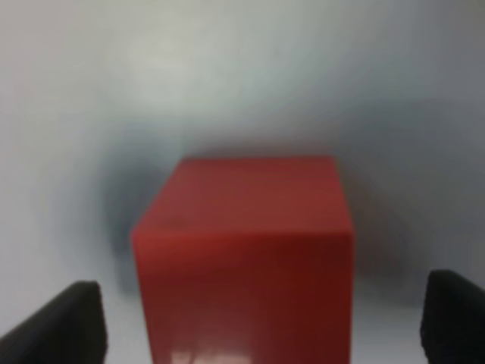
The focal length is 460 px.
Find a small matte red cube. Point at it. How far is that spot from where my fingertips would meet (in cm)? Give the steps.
Where the fingertips would meet: at (253, 297), depth ~ 12.0 cm
Small matte red cube: at (243, 243), depth ~ 8.7 cm
Forward = object depth - fingertip depth = 8.7 - 12.0 = -3.3 cm
Right of the fingertips ~ -0.3 cm
Down from the fingertips ~ -1.8 cm
Distance = sqrt(forward**2 + right**2 + down**2) = sqrt((-3.3)**2 + (-0.3)**2 + (-1.8)**2) = 3.8 cm
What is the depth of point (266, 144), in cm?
11.4
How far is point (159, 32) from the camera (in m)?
0.106
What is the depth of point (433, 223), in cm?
11.8
